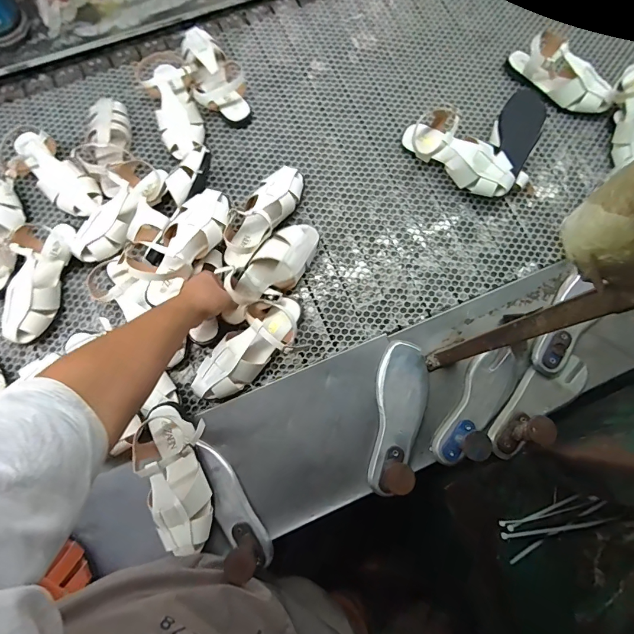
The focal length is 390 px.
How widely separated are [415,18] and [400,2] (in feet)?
0.199

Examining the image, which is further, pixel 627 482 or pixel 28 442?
pixel 627 482

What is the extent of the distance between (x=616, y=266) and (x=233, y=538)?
64.6 cm

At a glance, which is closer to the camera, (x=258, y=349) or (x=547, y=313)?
(x=547, y=313)

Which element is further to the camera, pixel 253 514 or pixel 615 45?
pixel 615 45

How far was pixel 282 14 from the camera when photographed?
97.0 cm

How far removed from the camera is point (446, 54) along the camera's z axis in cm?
96.1

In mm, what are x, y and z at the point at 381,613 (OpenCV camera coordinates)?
(213, 975, 1285)

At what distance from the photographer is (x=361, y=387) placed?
28.31 inches

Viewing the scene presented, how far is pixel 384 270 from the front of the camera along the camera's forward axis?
804mm

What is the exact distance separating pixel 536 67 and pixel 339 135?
0.475 meters

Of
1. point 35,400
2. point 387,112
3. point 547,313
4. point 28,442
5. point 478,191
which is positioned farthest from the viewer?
point 387,112

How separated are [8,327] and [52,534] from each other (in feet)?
1.983

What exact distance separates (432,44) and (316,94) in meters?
0.330

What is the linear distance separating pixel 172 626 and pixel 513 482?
574 millimetres

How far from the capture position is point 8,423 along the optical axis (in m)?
0.287

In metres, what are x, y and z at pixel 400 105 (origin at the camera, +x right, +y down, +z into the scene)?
(0.194, -0.495, 0.913)

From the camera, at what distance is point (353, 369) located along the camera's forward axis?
72.2 cm

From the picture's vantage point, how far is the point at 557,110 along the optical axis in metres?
0.920

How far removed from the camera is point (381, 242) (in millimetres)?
820

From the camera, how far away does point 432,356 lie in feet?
2.426

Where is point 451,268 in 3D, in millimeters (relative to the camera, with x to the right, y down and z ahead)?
(278, -99, 805)

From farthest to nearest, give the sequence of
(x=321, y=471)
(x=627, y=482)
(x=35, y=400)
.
(x=321, y=471) → (x=627, y=482) → (x=35, y=400)
